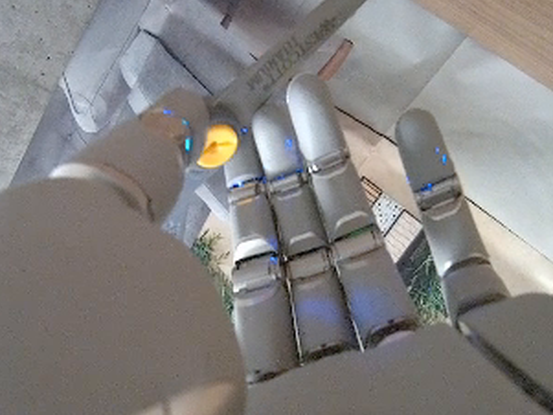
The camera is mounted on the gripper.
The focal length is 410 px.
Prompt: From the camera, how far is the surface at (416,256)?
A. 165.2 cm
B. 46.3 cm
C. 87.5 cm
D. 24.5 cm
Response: B. 46.3 cm

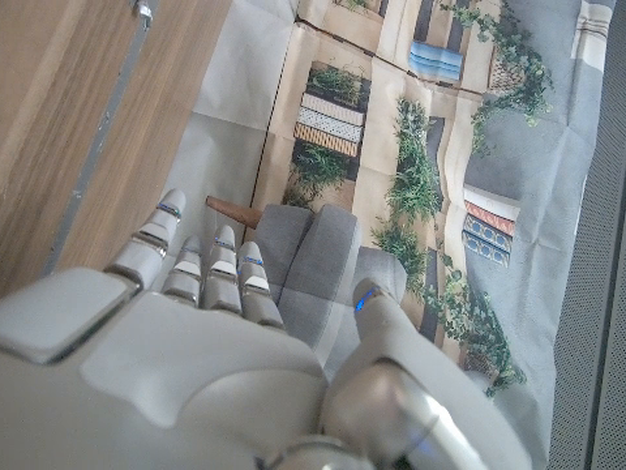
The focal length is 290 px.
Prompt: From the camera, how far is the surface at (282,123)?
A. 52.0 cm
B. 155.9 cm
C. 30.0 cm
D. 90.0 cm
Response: A. 52.0 cm

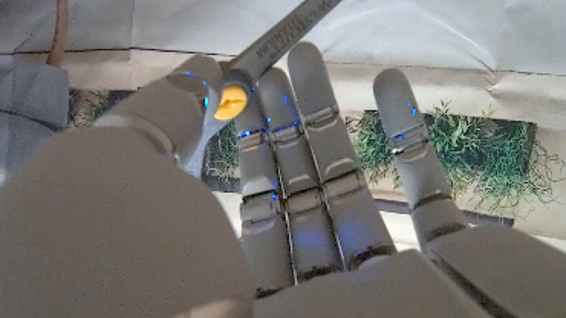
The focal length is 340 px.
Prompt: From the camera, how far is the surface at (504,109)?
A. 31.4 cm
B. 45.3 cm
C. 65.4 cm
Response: B. 45.3 cm

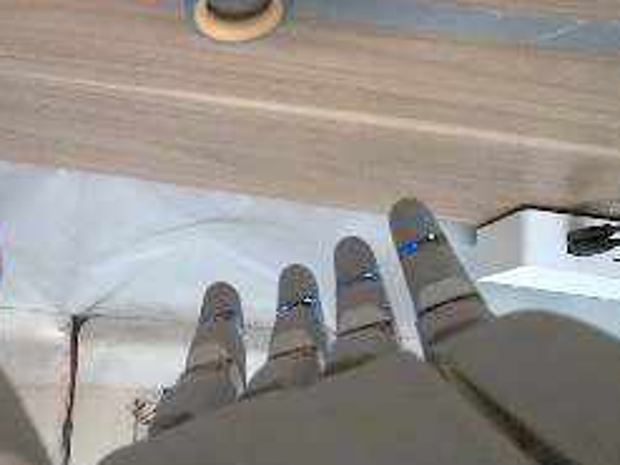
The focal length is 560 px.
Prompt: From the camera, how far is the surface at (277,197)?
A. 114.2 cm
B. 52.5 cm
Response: B. 52.5 cm

